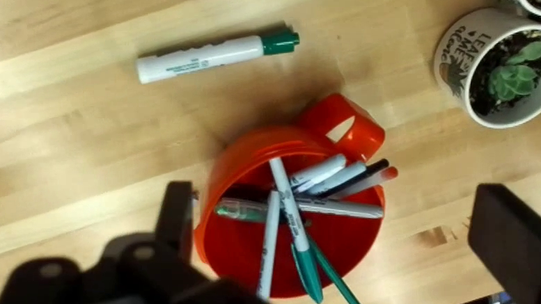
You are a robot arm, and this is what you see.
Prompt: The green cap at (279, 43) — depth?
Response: I'd estimate 36.6 cm.

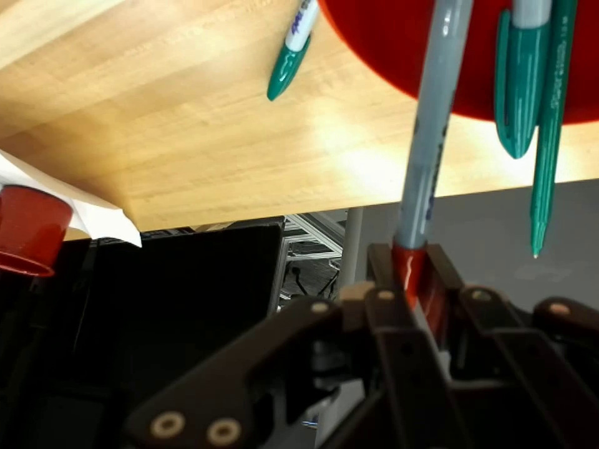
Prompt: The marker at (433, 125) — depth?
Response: I'd estimate 12.9 cm.

